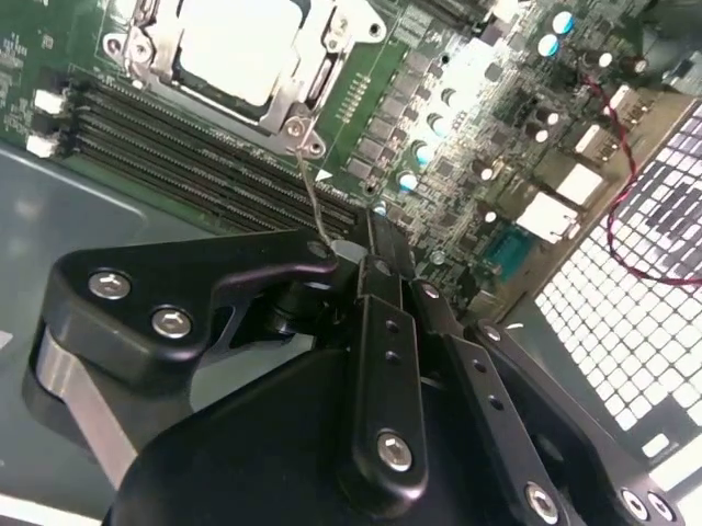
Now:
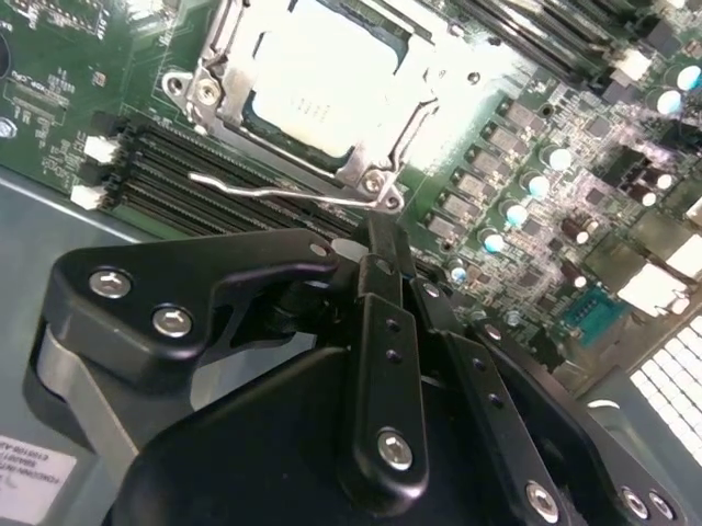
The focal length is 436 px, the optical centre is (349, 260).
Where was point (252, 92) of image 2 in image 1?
[179, 49]
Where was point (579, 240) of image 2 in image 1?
[484, 176]
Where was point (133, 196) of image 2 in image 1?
[83, 148]
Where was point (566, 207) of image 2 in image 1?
[474, 149]
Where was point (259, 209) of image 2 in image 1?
[198, 158]
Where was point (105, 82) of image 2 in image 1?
[53, 45]
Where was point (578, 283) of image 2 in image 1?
[488, 218]
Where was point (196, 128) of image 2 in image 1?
[134, 83]
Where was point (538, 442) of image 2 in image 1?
on the gripper
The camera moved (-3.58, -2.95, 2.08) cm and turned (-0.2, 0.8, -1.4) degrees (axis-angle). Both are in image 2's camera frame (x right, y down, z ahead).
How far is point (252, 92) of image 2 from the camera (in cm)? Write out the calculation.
Same point in image 1: (179, 49)
Lens distortion: small
Without the rotation = (179, 49) rotated by (0.2, -0.8, 1.4) degrees = (177, 42)
Shift in x = 177 - 252 = -75 px
Pixels from centre = 177 - 349 = -172 px
Depth = (focal length * move right - pixels from centre * move ahead) / shift = (436 * (-3.58) - (-172) * 2.08) / (-75) = (-1560.88 - (-357.76)) / (-75) = -1203.12 / (-75) = 16.0 cm
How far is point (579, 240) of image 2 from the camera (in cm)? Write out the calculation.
Same point in image 1: (484, 176)
Lens distortion: small
Without the rotation = (484, 176) rotated by (0.2, -0.8, 1.4) degrees = (479, 178)
Shift in x = 479 - 579 = -100 px
Pixels from centre = 479 - 349 = 130 px
Depth = (focal length * move right - pixels from centre * move ahead) / shift = (436 * (-3.58) - 130 * 2.08) / (-100) = (-1560.88 - 270.4) / (-100) = -1831.28 / (-100) = 18.3 cm
